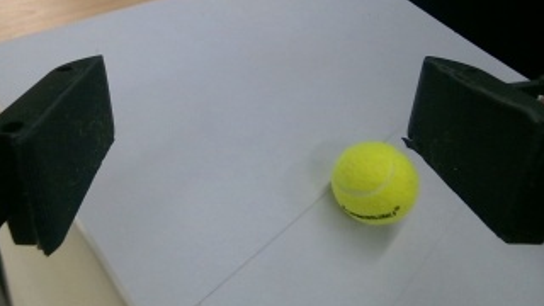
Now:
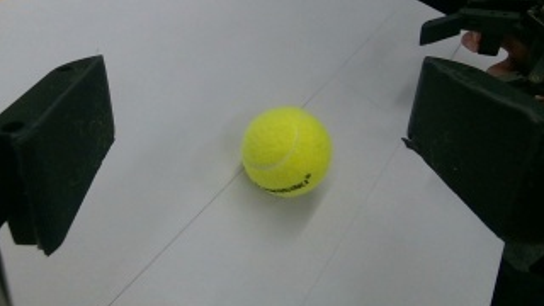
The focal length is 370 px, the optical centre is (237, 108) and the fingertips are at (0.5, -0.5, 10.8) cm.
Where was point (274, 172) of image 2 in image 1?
[366, 199]
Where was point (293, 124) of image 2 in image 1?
[389, 159]
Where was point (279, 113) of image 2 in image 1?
[375, 147]
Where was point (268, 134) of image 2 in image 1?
[364, 164]
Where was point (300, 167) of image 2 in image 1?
[391, 198]
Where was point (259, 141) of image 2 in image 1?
[355, 169]
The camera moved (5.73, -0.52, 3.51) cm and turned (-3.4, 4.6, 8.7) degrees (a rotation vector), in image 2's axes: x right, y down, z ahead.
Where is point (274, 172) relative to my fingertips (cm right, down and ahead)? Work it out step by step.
Match in image 1: (366, 199)
Lens distortion: small
Without the rotation = (366, 199) rotated by (3.4, -4.6, -8.7) degrees = (342, 157)
Parallax in x = 342 - 274 = 68 px
Pixels from centre = 342 - 237 = 105 px
Depth = (focal length × move right - pixels from centre × move ahead) / parallax = (370 × 5.73 - 105 × 3.51) / 68 = (2120.1 - 368.55) / 68 = 1751.55 / 68 = 25.8 cm
Right of the camera = (x - centre x) × depth / focal length = (274 - 237) × 25.8 / 370 = 2.6 cm
Down from the camera = (y - centre y) × depth / focal length = (172 - 108) × 25.8 / 370 = 4.5 cm
Offset = (right, down, depth) - fingertips = (2.6, 4.5, 25.8) - (0.5, -0.5, 10.8) = (2.1, 5.0, 15.0) cm
Would closing now pinch that exact spot? no
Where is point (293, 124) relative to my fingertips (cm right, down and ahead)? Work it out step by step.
Match in image 1: (389, 159)
Lens distortion: small
Without the rotation = (389, 159) rotated by (3.4, -4.6, -8.7) degrees = (359, 115)
Parallax in x = 359 - 293 = 66 px
Pixels from centre = 359 - 237 = 122 px
Depth = (focal length × move right - pixels from centre × move ahead) / parallax = (370 × 5.73 - 122 × 3.51) / 66 = (2120.1 - 428.22) / 66 = 1691.88 / 66 = 25.6 cm
Right of the camera = (x - centre x) × depth / focal length = (293 - 237) × 25.6 / 370 = 3.9 cm
Down from the camera = (y - centre y) × depth / focal length = (124 - 108) × 25.6 / 370 = 1.1 cm
Offset = (right, down, depth) - fingertips = (3.9, 1.1, 25.6) - (0.5, -0.5, 10.8) = (3.4, 1.6, 14.8) cm
Would closing now pinch that exact spot? no
